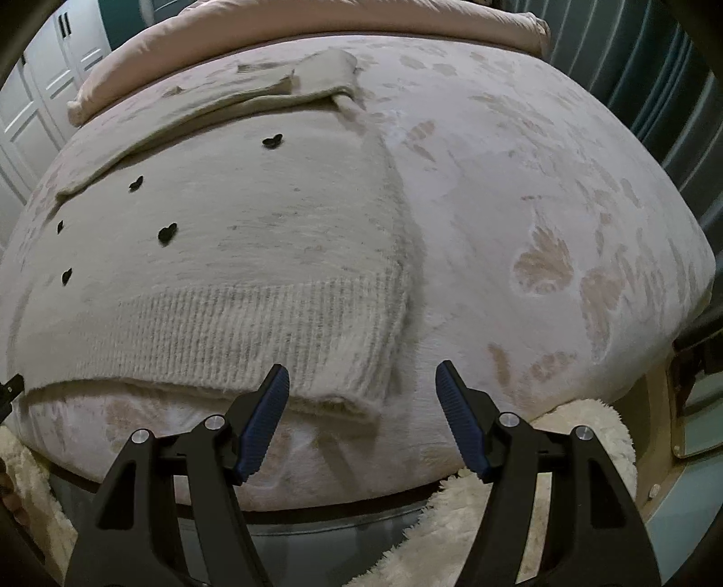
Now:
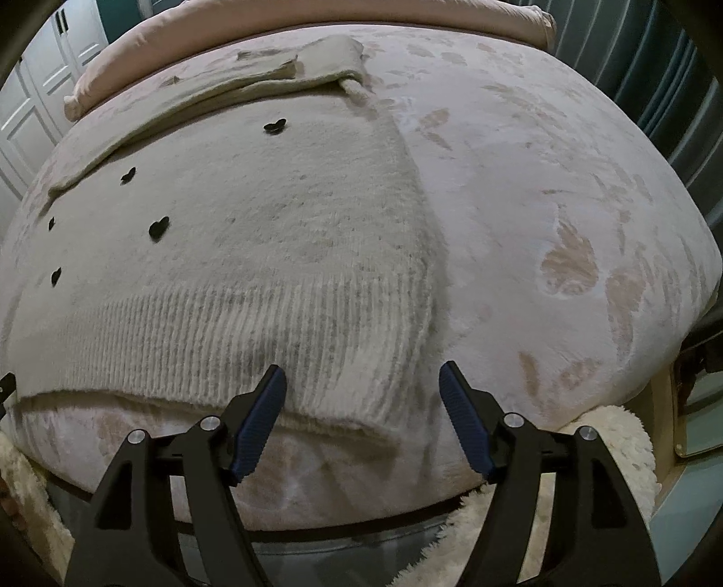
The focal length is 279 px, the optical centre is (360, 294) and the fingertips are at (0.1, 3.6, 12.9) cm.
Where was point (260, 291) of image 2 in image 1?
[258, 289]
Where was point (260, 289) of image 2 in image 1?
[259, 288]
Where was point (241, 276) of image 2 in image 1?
[242, 276]
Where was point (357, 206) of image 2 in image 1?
[345, 216]
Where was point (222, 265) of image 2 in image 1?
[225, 267]
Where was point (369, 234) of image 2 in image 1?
[353, 240]
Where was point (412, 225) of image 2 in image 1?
[391, 232]
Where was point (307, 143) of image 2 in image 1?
[301, 157]
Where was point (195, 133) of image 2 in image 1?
[197, 146]
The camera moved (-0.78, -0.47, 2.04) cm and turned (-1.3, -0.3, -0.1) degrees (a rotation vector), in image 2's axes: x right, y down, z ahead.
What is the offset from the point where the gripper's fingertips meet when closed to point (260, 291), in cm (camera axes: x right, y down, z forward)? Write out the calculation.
Same point in image 1: (258, 289)
Lens distortion: small
Corrected for the turn = (258, 289) rotated by (1.3, 0.3, 0.1) degrees = (260, 283)
Shift in y = 283 - 291 = -8 px, too small to triangulate
Depth ≈ 13.4 cm
Right of the camera ≈ -5.0 cm
Down from the camera ≈ -0.2 cm
Offset = (right, down, depth) - fingertips = (-5.0, -0.2, 13.4) - (0.1, 3.6, 12.9) = (-5.1, -3.8, 0.5) cm
Between the fingers? no
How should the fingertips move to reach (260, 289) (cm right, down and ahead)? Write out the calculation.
Same point in image 1: (259, 288)
Lens distortion: small
Corrected for the turn = (259, 288) rotated by (1.3, 0.3, 0.1) degrees = (261, 282)
Shift in y = 282 - 289 = -7 px, too small to triangulate
Depth ≈ 13.5 cm
Right of the camera ≈ -5.1 cm
Down from the camera ≈ -0.3 cm
Offset = (right, down, depth) - fingertips = (-5.1, -0.3, 13.5) - (0.1, 3.6, 12.9) = (-5.2, -3.9, 0.6) cm
Between the fingers? no
